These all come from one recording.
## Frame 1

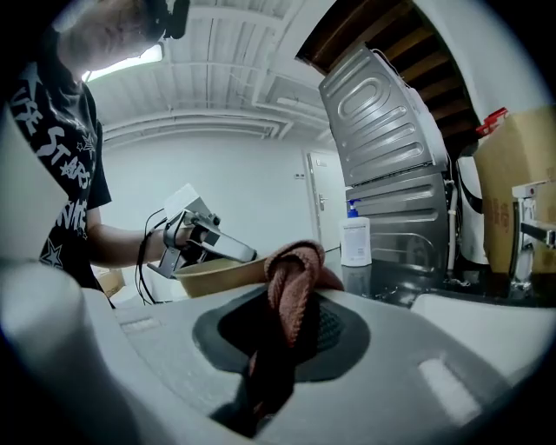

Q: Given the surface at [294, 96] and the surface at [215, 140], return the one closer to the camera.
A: surface at [294, 96]
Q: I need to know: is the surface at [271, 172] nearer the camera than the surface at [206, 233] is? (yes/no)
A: no
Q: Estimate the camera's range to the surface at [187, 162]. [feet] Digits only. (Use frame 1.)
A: 5.5
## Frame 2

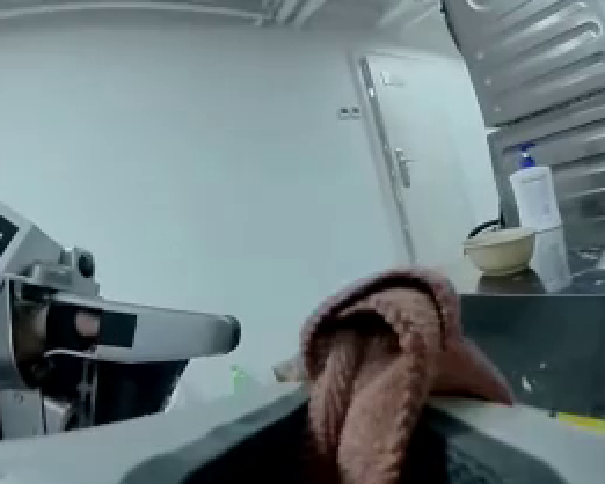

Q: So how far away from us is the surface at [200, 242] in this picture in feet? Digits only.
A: 6.8
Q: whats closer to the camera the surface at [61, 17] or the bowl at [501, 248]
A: bowl at [501, 248]
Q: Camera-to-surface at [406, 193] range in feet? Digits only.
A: 9.1
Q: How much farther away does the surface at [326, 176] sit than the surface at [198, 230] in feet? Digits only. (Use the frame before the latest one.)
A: 7.7
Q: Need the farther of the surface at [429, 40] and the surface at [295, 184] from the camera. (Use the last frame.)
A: surface at [429, 40]
